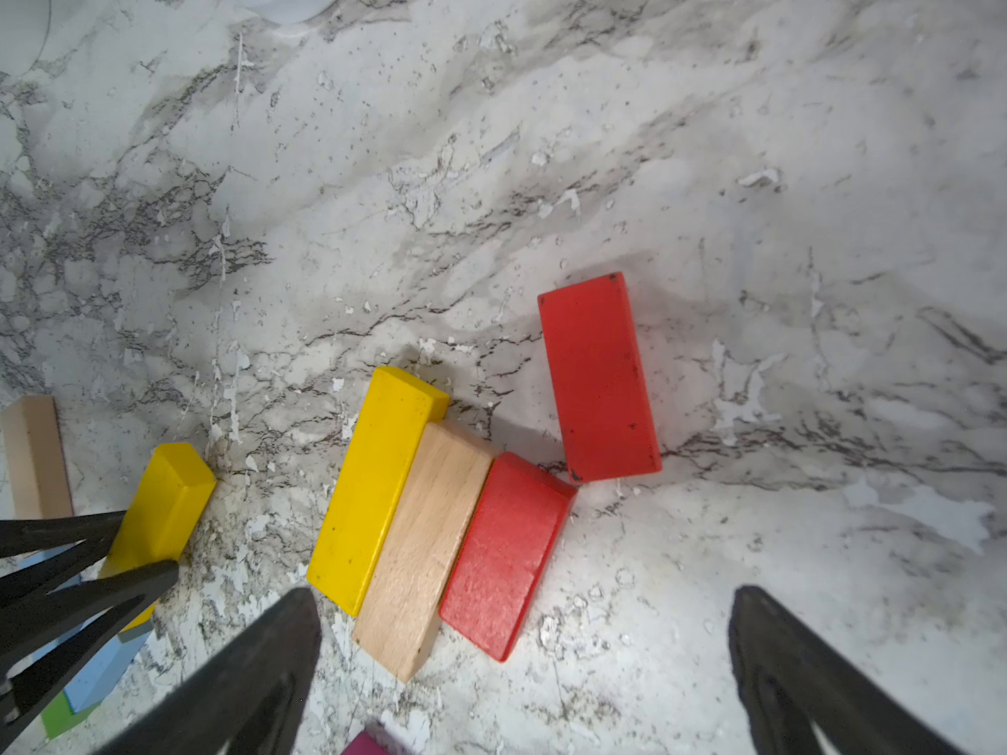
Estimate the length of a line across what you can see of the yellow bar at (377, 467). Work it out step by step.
Physical span ≈ 9.4 cm
Opposite edges: (323, 593), (416, 377)
Apparent span = sqrt((416 - 323)^2 + (593 - 377)^2) = 235 px
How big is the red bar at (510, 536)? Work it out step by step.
Physical span ≈ 6.4 cm
Opposite edges: (468, 638), (539, 469)
Apparent span = sqrt((539 - 468)^2 + (638 - 469)^2) = 183 px
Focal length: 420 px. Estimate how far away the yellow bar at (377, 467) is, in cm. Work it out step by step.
Depth = focal length * physical span / apparent span = 420 * 9.4 / 235 = 16.8 cm
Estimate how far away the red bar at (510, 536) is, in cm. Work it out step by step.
Depth = focal length * physical span / apparent span = 420 * 6.4 / 183 = 14.7 cm
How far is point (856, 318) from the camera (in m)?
0.12
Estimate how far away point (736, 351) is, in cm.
13.6
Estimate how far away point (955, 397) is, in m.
0.12
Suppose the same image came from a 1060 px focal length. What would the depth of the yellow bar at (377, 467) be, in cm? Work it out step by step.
Depth = focal length * physical span / apparent span = 1060 * 9.4 / 235 = 42.4 cm
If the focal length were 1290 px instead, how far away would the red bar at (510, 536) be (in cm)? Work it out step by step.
Depth = focal length * physical span / apparent span = 1290 * 6.4 / 183 = 45.1 cm
